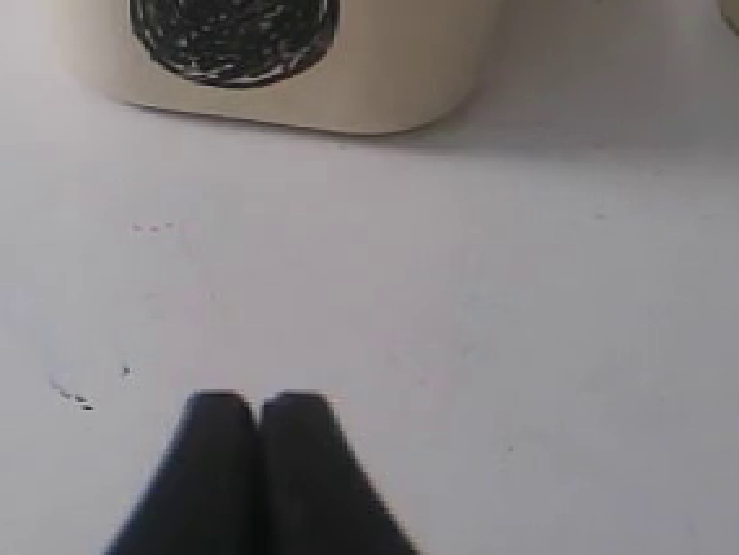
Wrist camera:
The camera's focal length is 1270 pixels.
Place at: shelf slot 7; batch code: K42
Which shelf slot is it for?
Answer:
Shelf slot 7
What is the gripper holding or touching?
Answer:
The gripper isn't holding or touching anything.
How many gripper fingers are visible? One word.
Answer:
Two
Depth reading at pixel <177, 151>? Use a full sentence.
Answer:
The camera's distance to pixel <177, 151> comes out to 420 millimetres.
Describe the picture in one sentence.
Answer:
A dark gripper points across a scuffed white surface toward a beige container with a scribbled black circle on it.
